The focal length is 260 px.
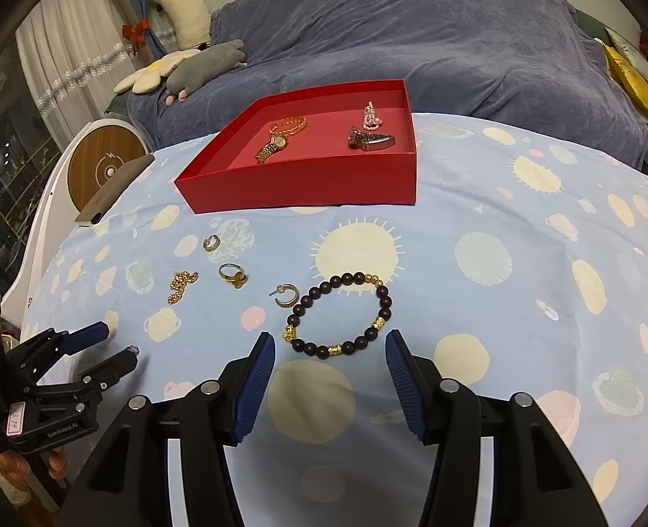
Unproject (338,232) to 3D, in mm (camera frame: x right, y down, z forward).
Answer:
(11, -25, 209)

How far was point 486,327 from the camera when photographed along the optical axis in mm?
137

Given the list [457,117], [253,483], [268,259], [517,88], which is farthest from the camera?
[517,88]

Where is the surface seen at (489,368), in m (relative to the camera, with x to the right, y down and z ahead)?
(0.096, 0.061, 0.121)

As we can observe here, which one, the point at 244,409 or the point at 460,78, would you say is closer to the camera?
the point at 244,409

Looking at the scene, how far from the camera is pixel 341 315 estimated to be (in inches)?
6.51

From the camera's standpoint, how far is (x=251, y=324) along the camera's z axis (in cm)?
17.4

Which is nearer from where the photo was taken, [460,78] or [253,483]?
[253,483]

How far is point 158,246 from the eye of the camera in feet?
0.84

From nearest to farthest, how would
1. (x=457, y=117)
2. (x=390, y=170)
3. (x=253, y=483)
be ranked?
(x=253, y=483)
(x=390, y=170)
(x=457, y=117)

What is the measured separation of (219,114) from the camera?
830mm

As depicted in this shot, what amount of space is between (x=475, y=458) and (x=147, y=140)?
144.0cm

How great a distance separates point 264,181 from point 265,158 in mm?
117

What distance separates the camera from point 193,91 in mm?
882

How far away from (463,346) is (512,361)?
0.03 m

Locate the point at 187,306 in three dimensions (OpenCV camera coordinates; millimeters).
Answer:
(-114, 35, 196)

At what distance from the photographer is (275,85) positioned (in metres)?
0.73

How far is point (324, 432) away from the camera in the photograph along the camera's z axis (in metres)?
0.12

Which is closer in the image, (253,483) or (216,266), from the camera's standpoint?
(253,483)

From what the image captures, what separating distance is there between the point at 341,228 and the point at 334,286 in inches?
2.19

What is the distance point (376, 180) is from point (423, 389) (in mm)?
161

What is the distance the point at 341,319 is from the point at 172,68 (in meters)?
1.38

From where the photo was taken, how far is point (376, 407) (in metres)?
0.12
